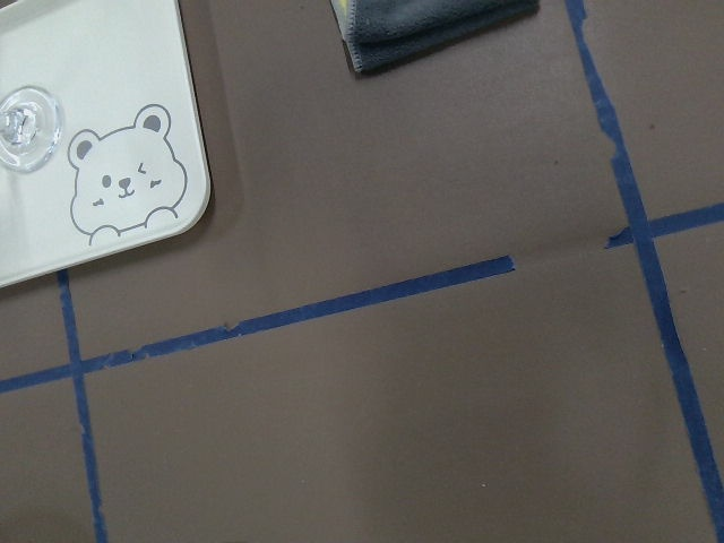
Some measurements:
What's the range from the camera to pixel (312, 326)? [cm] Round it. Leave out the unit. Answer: 34
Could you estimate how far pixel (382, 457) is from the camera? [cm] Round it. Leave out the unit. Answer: 33
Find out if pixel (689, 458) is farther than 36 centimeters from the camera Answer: No.
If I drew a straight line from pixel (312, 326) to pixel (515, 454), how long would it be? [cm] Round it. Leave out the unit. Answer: 15
